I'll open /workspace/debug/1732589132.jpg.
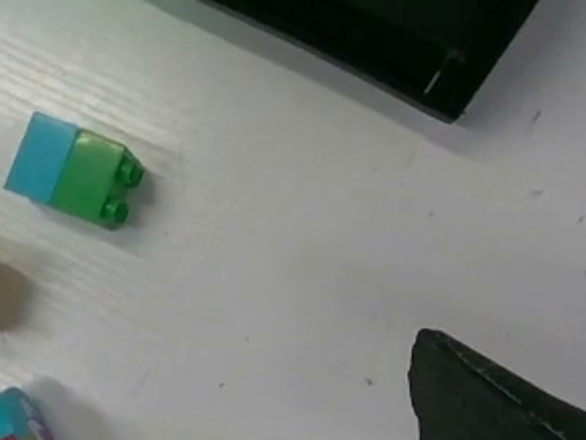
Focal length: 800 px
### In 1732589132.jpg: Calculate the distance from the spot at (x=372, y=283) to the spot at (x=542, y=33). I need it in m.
0.123 m.

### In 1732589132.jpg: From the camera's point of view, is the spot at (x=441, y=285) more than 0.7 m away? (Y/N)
N.

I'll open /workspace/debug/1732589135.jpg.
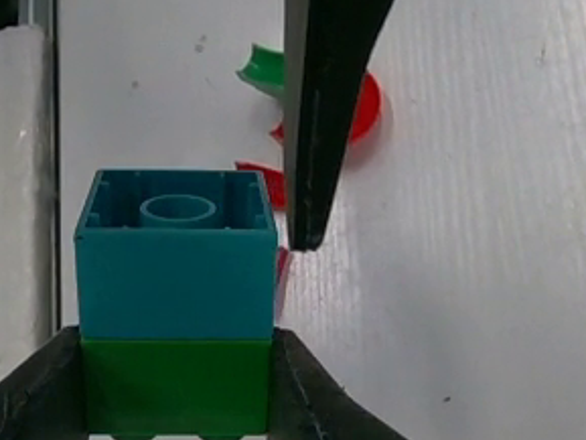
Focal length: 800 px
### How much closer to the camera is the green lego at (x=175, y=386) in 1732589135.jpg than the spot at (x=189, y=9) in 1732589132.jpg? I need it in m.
0.202 m.

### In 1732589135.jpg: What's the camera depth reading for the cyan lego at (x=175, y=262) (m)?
0.123 m.

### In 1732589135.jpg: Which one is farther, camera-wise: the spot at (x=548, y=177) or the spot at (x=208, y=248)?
The spot at (x=548, y=177).

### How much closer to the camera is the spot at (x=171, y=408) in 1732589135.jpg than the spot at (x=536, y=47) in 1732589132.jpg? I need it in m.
0.204 m.

